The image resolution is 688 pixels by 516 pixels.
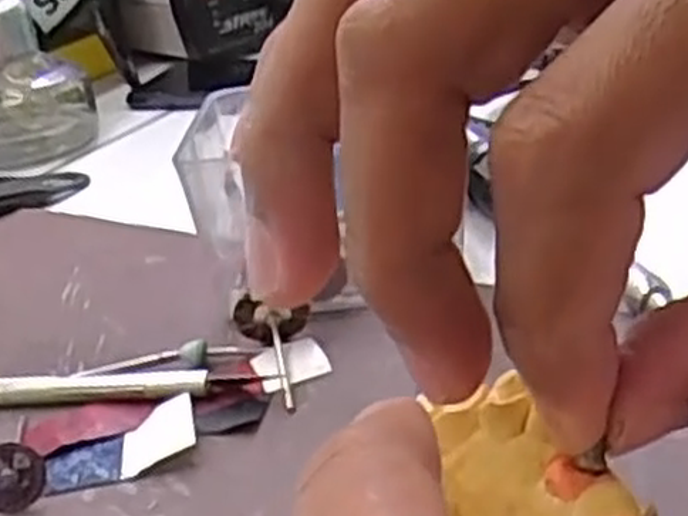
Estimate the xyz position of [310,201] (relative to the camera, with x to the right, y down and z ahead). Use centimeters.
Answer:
(-0.5, -0.8, 14.1)

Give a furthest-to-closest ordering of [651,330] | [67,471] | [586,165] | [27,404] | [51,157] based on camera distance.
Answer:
[51,157]
[27,404]
[67,471]
[651,330]
[586,165]

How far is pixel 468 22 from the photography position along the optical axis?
12.5 centimetres

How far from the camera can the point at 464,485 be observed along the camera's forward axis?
15.6 cm

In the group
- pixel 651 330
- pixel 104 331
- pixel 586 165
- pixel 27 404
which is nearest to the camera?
pixel 586 165

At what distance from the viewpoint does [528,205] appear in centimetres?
11.8

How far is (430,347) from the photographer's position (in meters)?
0.136

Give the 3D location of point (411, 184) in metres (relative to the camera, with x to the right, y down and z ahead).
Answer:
(0.009, -0.009, 0.129)

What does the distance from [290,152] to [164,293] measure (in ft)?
0.811

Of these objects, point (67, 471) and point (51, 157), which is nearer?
point (67, 471)

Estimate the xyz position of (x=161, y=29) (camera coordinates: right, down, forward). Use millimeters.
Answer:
(-124, -155, 684)

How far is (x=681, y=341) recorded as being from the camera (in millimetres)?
134

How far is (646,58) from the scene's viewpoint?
115 mm

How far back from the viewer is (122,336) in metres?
0.357

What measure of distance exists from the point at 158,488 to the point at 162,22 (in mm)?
464

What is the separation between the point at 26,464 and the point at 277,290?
0.159 meters

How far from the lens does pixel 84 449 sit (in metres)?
0.295

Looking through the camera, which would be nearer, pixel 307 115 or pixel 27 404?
pixel 307 115

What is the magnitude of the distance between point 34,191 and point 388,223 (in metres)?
0.396

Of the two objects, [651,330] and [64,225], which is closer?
[651,330]

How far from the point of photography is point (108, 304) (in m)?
0.379

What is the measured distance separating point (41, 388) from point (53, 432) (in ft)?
0.078

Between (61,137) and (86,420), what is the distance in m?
0.293
